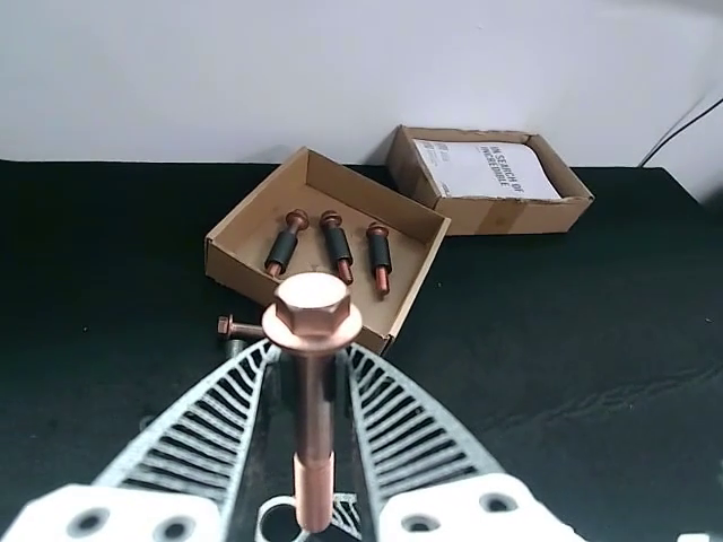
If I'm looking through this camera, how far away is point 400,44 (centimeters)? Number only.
51.1
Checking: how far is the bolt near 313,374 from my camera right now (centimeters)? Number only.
11.7
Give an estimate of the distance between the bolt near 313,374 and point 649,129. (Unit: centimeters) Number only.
77.9
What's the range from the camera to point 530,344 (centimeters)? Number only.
47.2
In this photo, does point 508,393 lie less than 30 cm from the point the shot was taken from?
no
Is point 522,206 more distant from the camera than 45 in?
no
